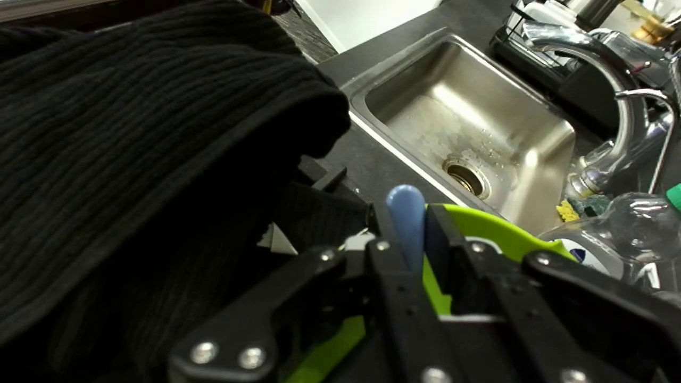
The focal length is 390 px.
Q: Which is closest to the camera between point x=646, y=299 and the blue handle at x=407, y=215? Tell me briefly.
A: Point x=646, y=299 is closer to the camera.
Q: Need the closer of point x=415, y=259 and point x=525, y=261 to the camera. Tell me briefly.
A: Should be point x=525, y=261.
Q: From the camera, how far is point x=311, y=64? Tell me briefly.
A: 8.0 inches from the camera.
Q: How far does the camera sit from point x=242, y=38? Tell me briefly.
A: 9.2 inches from the camera.
